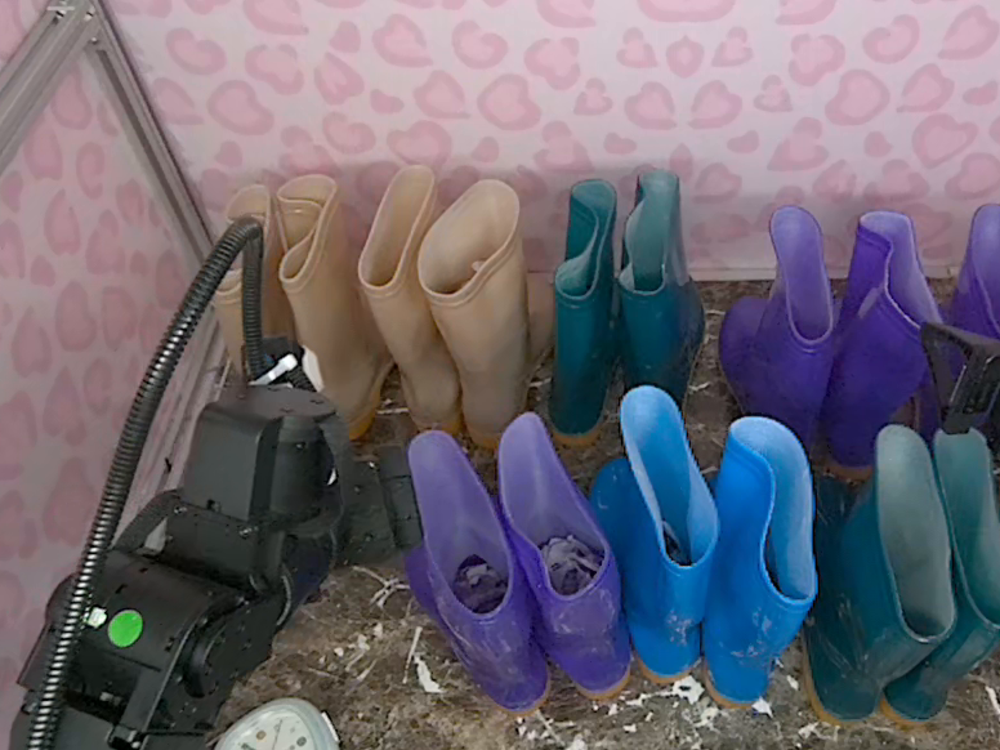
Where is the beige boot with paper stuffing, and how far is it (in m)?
(471, 251), 0.942 m
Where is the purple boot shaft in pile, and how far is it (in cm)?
(889, 307), 84.1 cm
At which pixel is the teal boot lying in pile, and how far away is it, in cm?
(663, 318), 87.3 cm
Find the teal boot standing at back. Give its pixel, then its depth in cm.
(583, 339), 90.8 cm
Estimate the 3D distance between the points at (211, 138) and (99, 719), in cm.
85.6
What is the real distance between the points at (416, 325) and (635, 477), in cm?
30.7
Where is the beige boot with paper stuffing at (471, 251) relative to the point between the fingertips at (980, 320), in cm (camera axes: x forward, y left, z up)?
27.9, 39.6, 7.8
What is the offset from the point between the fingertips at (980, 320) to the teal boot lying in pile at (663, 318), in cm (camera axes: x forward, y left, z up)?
21.0, 21.1, 1.0
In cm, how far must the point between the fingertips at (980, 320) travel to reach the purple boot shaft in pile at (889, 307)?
18.0
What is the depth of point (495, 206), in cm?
96.5
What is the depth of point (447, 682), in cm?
90.4
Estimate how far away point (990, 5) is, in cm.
99.6
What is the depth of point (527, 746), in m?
0.86
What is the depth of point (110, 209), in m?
1.04
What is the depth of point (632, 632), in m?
0.87
